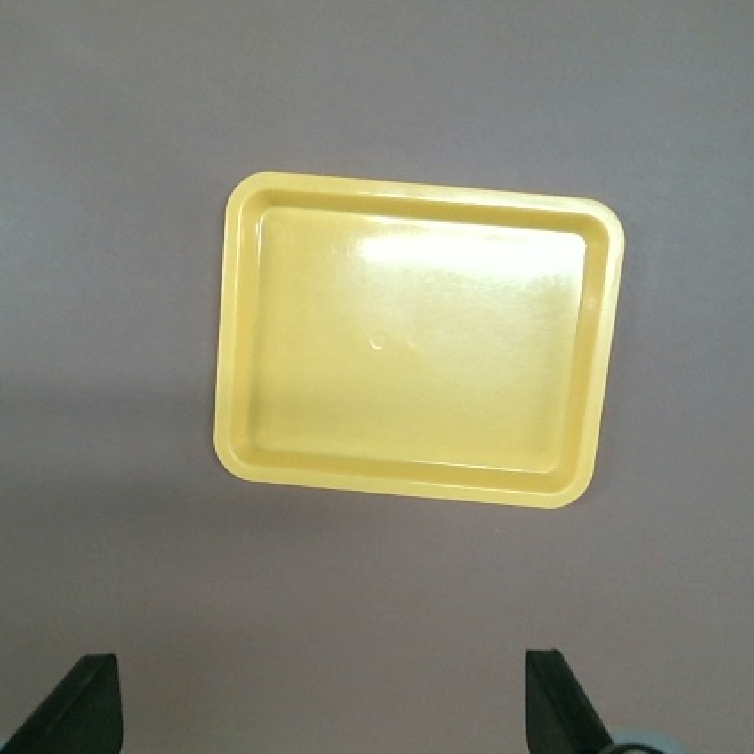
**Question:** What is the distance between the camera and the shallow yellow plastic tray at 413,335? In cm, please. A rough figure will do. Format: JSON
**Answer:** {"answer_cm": 61}

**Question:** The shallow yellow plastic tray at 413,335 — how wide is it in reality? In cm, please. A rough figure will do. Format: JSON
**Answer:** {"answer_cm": 33}

